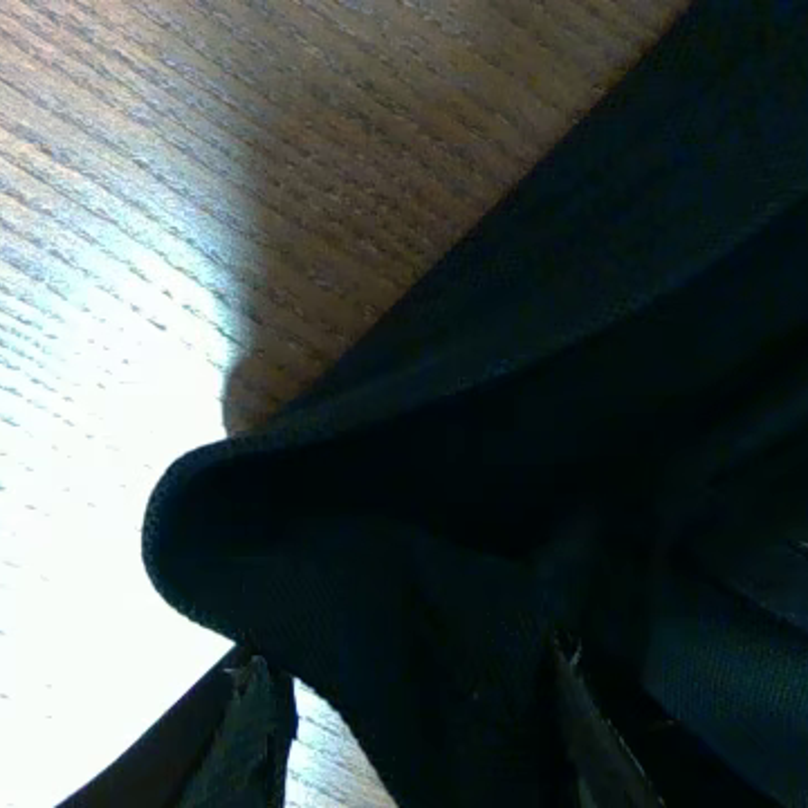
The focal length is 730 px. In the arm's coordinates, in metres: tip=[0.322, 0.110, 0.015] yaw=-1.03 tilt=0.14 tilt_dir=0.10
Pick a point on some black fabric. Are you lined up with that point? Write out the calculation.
Black fabric: pixel (712, 438)
Where the gripper would land: (402, 578)
Gap right in the image ≈ 0.049 m
Gap up in the image ≈ 0.022 m
Image right, in the arm's axes = (cos(yaw), sin(yaw)) = (cos(-1.03), sin(-1.03)) = (0.515, -0.857)
Image up, in the arm's axes = (-sin(yaw), cos(yaw)) = (0.857, 0.515)
Move = gap right * image right + gap up * image up = 0.049 * (0.515, -0.857) + 0.022 * (0.857, 0.515) = (0.044, -0.031) m
New position = tip + move = (0.322, 0.110) + (0.044, -0.031) = (0.366, 0.079) m
Length of the move = sqrt(0.044^2 + (-0.031)^2) = 0.054 m
Lined up (within 0.02 m)? 0.054 >= 0.02, so no
